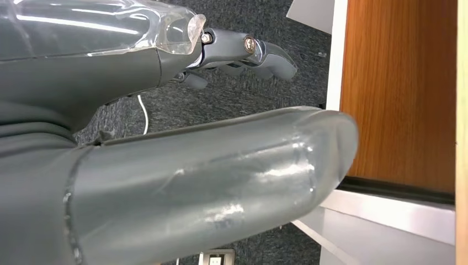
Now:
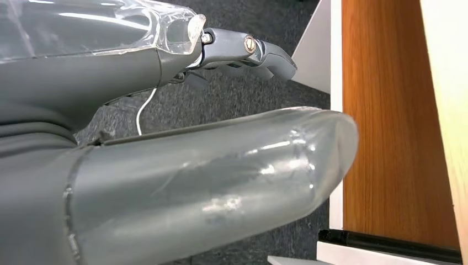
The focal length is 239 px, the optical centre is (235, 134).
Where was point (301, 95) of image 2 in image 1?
[305, 38]
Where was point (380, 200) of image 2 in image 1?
[377, 143]
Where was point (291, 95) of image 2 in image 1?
[294, 38]
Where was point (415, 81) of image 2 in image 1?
[433, 12]
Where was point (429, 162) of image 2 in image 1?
[434, 104]
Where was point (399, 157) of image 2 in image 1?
[403, 99]
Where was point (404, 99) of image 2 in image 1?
[417, 33]
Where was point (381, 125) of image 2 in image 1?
[386, 63]
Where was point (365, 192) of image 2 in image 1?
[362, 136]
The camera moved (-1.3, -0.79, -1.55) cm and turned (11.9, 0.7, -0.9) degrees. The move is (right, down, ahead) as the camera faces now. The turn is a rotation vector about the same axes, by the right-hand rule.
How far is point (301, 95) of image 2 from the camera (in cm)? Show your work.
Same point in image 1: (305, 38)
Lens distortion: small
With the camera's turn undone = (305, 38) rotated by (-11.9, -0.7, 0.9) degrees = (299, 93)
Disparity in x = 299 - 301 = -2 px, too small to triangulate
Estimated depth ≈ 112.5 cm
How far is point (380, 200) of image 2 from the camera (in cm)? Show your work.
Same point in image 1: (377, 143)
Lens distortion: small
With the camera's turn undone = (377, 143) rotated by (-11.9, -0.7, 0.9) degrees = (377, 196)
Disparity in y = 196 - 200 = -4 px, too small to triangulate
Estimated depth ≈ 22.6 cm
